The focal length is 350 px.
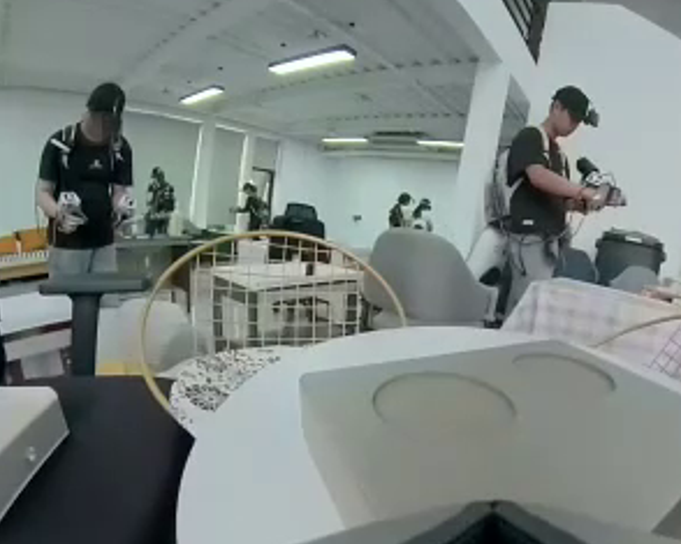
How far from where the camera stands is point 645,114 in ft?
8.114

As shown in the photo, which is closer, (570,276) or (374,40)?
(570,276)

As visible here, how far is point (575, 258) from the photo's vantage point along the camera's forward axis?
2.112 meters

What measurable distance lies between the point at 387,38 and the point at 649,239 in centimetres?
309.1

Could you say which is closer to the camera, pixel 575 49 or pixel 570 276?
pixel 570 276

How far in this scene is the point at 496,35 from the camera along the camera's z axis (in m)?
2.495

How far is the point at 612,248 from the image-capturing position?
218.8 centimetres

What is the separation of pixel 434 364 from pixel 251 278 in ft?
5.049

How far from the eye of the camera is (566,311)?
1006 millimetres

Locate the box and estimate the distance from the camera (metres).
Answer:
[496,440], 0.140 metres

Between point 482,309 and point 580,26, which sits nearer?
point 482,309

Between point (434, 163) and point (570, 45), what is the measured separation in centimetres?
248.8

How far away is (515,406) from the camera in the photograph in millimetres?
169

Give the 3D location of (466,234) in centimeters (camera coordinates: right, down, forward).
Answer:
(103.4, -33.9, 285.7)

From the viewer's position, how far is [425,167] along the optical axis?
517.9 centimetres

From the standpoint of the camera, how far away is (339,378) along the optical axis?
21.1cm

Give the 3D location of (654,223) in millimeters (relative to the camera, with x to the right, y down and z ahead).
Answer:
(2824, -603, 2399)

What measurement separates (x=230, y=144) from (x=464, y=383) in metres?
6.650
